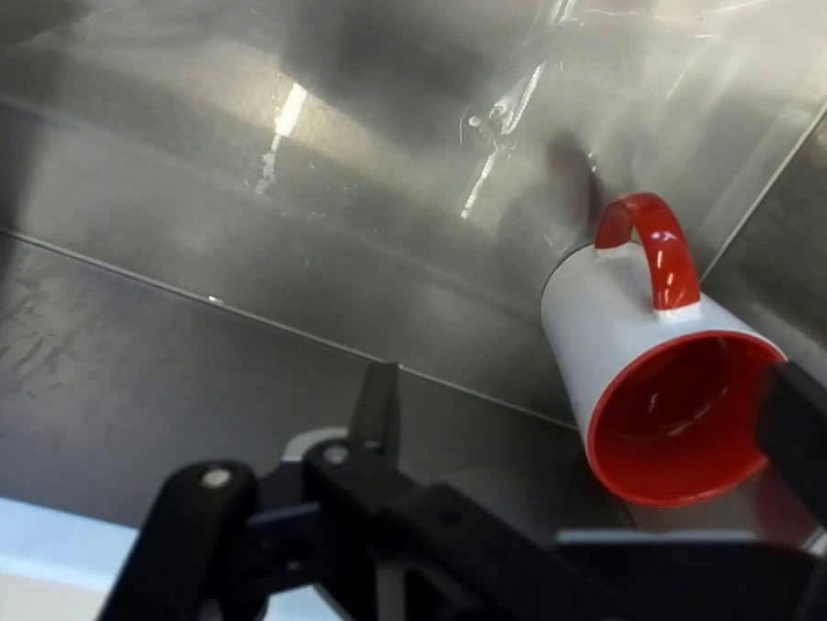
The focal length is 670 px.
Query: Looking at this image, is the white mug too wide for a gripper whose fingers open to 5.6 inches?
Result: nope
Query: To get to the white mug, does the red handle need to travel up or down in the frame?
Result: down
